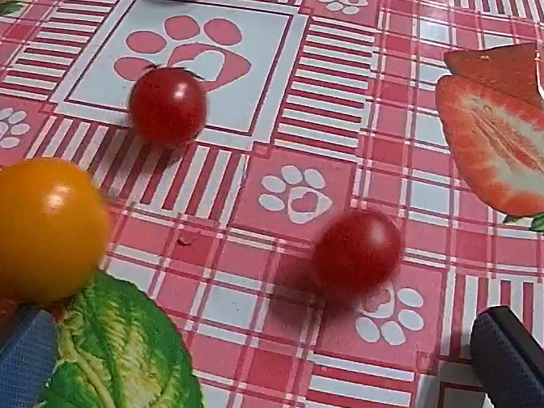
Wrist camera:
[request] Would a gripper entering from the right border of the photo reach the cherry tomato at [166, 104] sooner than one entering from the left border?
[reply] no
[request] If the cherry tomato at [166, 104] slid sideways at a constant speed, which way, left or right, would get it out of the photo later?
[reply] right
